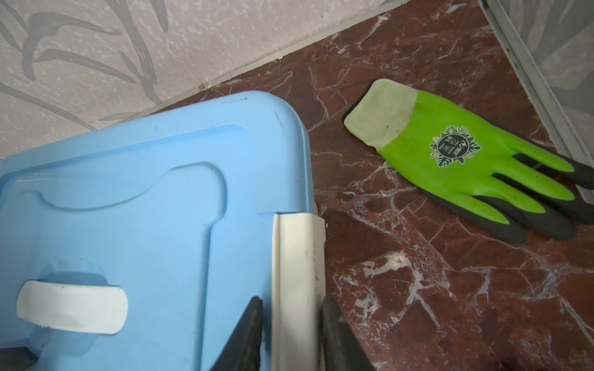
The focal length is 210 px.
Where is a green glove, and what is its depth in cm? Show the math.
Position in the image: (450, 154)
Edge pixels: (450, 210), (490, 125)
Size in the image = sqrt((490 - 450)**2 + (210 - 125)**2) = 94 px
Actual size ~ 9.4 cm
Depth = focal length * actual size / size in the image = 210 * 9.4 / 94 = 21.0 cm
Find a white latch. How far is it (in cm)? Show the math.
Position in the image: (297, 257)
Edge pixels: (272, 291), (325, 292)
Size in the image = sqrt((325 - 272)**2 + (292 - 291)**2) = 53 px
Actual size ~ 2.3 cm
Depth = focal length * actual size / size in the image = 210 * 2.3 / 53 = 9.1 cm
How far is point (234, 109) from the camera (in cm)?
12.3
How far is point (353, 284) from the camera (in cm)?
24.7
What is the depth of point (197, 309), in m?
0.107
